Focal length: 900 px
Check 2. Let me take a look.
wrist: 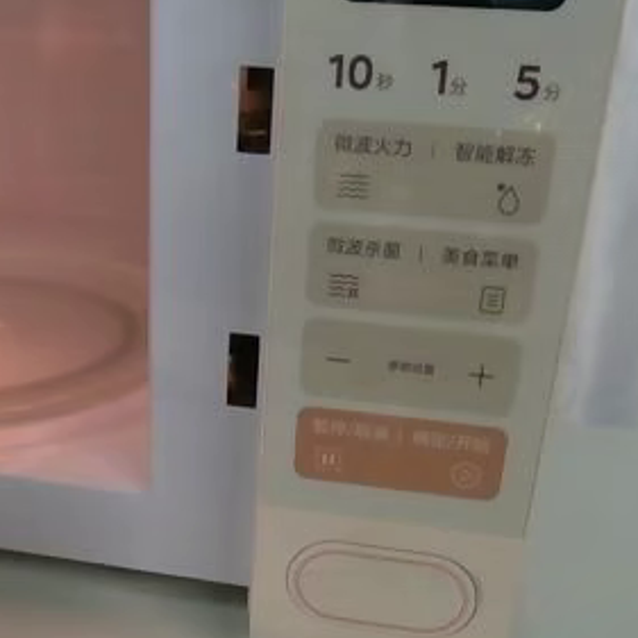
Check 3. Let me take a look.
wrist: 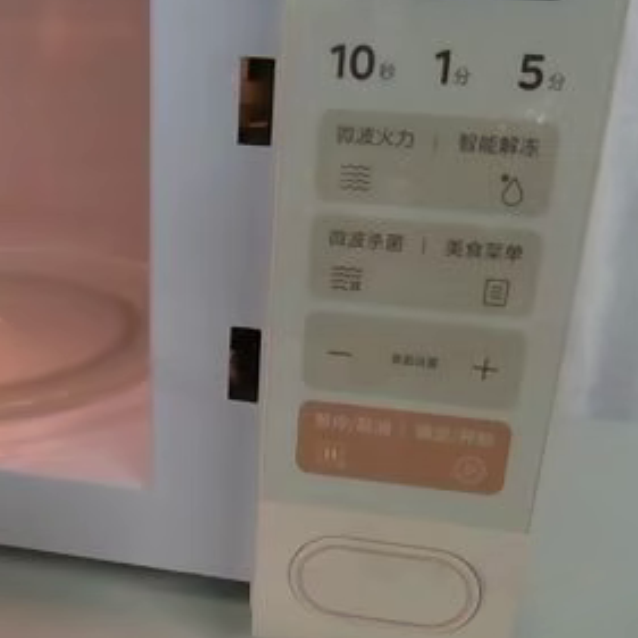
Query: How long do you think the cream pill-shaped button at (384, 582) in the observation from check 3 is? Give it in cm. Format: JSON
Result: {"answer_cm": 5.8}
